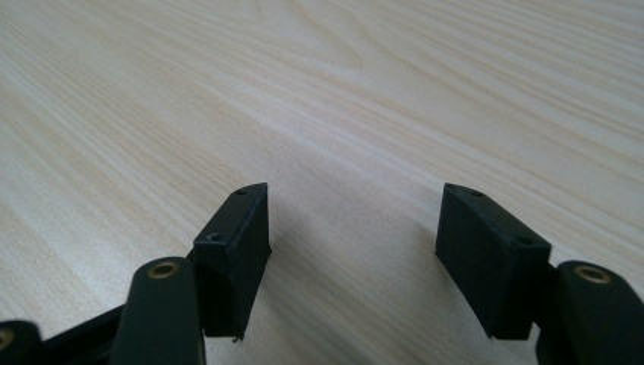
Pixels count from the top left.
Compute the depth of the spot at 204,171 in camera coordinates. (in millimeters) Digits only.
125
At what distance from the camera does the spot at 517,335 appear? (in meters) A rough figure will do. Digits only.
0.07
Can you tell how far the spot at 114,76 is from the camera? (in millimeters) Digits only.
148
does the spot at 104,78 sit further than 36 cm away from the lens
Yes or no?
No
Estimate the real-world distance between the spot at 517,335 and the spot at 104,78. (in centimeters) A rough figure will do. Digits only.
18
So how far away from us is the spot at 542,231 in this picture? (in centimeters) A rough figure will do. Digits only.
11
